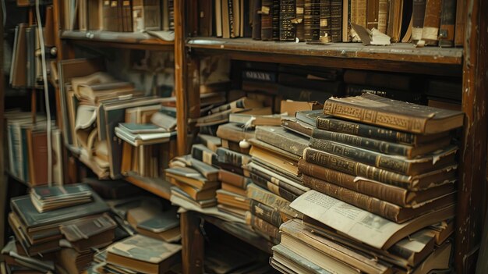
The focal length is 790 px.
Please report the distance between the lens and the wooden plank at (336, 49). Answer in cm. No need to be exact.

162 cm from the camera.

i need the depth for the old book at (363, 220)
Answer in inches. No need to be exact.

The depth is 57 in.

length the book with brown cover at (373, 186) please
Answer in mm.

Around 275 mm, longest side.

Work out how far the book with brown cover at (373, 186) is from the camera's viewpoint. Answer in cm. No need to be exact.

The book with brown cover at (373, 186) sits about 144 cm away.

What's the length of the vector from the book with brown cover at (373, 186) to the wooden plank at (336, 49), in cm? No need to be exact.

My estimate is 32 cm.

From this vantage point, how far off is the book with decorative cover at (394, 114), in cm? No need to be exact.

That's 141 cm.

